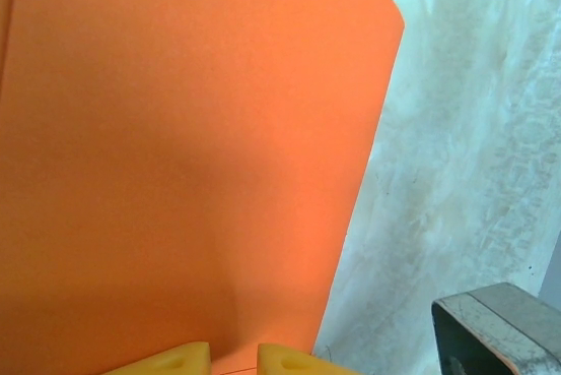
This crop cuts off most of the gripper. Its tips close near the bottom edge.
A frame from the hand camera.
In the end effector's frame, what is the left/right and up/down move toward the sheet at (x=176, y=172) in centimeters? Left: 1.1 cm and up: 4.7 cm.
